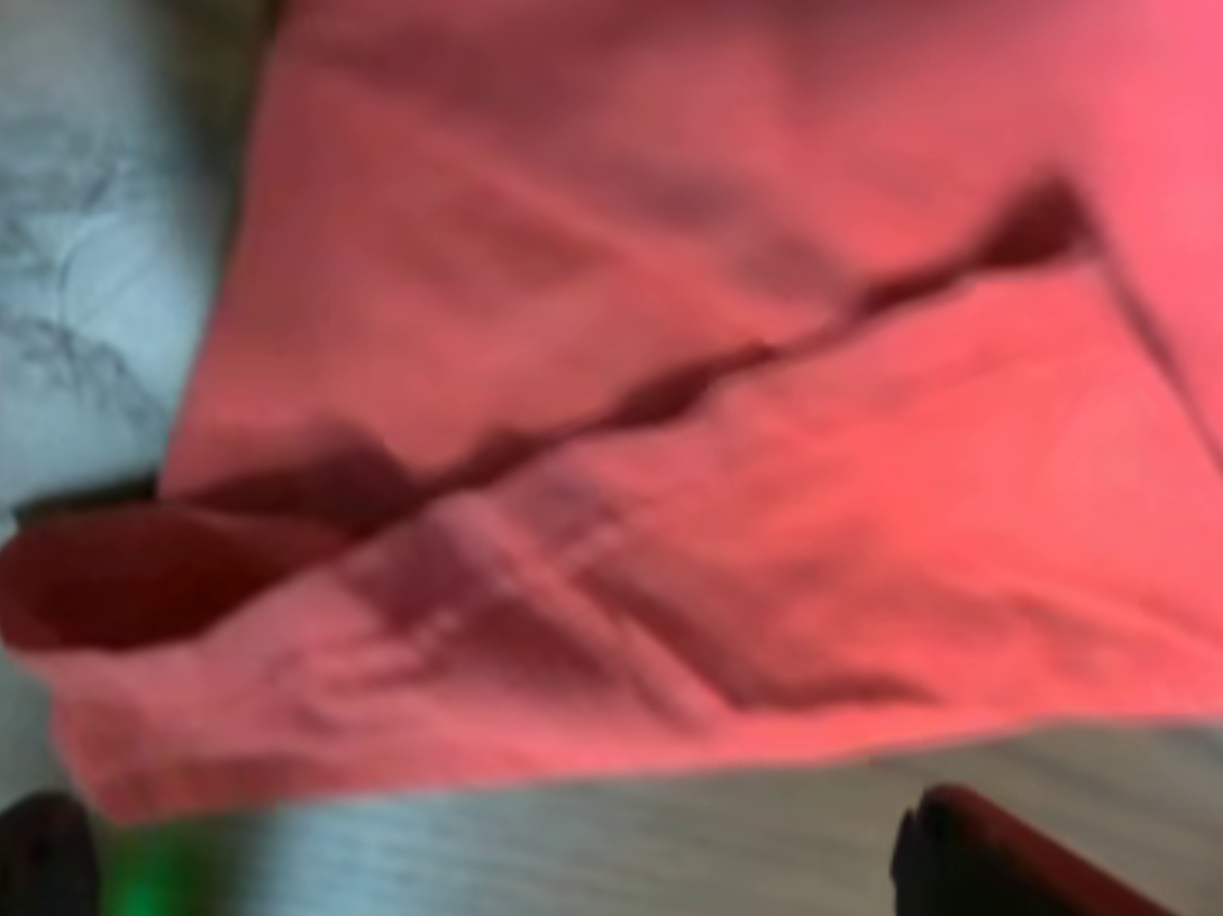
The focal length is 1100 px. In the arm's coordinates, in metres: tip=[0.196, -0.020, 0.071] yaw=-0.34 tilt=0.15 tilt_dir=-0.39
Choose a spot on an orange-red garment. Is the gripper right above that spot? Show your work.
Orange-red garment: at (864, 375)
Where the gripper would land: (412, 440)
Offset right in the image ~ 0.069 m
Offset up in the image ~ 0.009 m
Image right, in the arm's axes = (cos(yaw), sin(yaw)) = (cos(-0.34), sin(-0.34)) = (0.943, -0.333)
Image up, in the arm's axes = (-sin(yaw), cos(yaw)) = (0.333, 0.943)
Move = offset right * image right + offset up * image up = 0.069 * (0.943, -0.333) + 0.009 * (0.333, 0.943) = (0.068, -0.014) m
New position = tip + move = (0.196, -0.020) + (0.068, -0.014) = (0.264, -0.034) m
Distance to move = sqrt(0.068**2 + (-0.014)**2) = 0.069 m
Lined up (within 0.02 m)? 0.069 >= 0.02, so no
